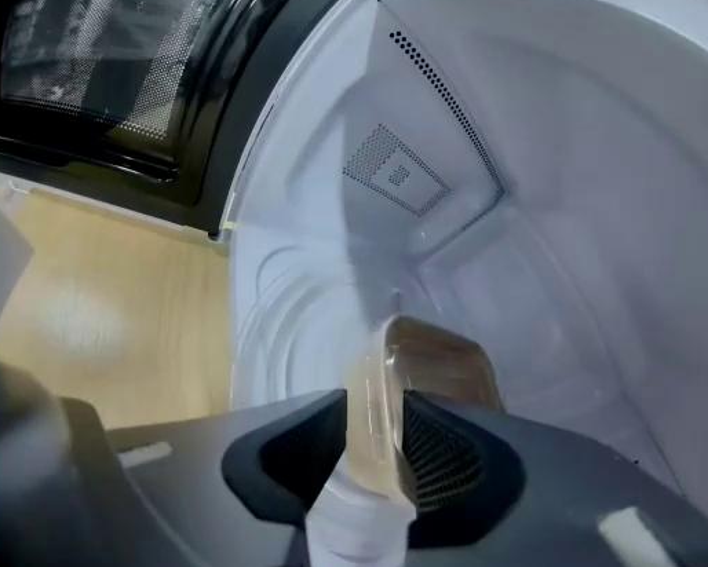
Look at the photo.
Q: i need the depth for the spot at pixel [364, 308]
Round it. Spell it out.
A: eight inches
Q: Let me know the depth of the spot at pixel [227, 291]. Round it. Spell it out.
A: seven inches
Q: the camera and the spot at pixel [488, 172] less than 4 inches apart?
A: no
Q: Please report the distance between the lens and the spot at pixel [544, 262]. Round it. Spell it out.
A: eight inches
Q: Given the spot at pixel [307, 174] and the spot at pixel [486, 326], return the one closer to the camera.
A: the spot at pixel [307, 174]
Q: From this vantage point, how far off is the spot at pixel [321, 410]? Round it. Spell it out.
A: three inches
